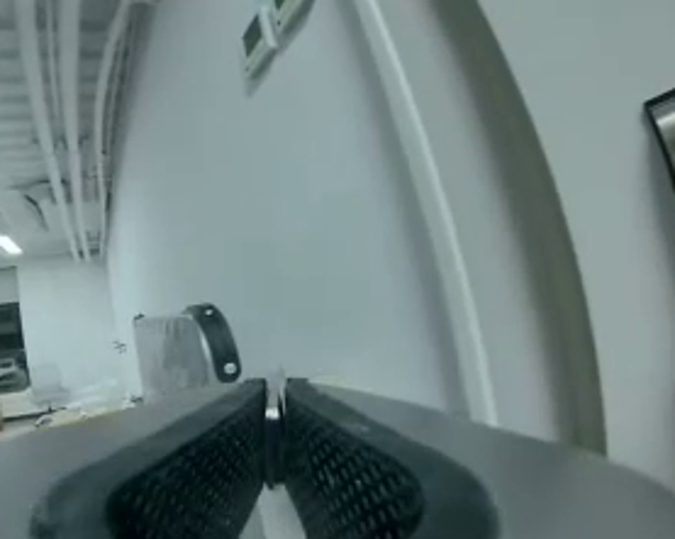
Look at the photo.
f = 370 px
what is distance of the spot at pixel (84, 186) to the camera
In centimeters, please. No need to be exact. 242
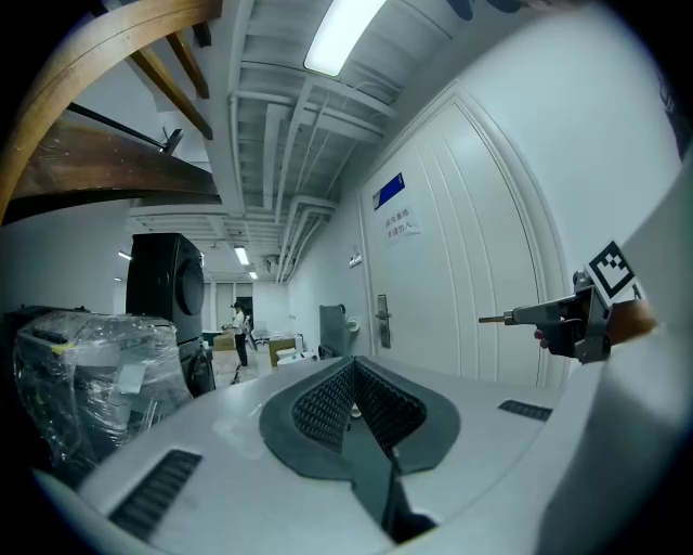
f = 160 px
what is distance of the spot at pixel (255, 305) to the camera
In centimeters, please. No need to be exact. 413
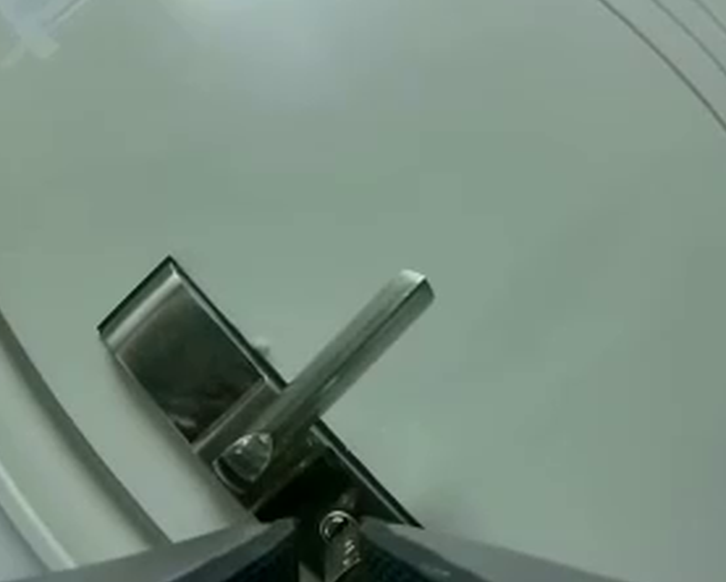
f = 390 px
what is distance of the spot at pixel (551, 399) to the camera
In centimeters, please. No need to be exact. 24
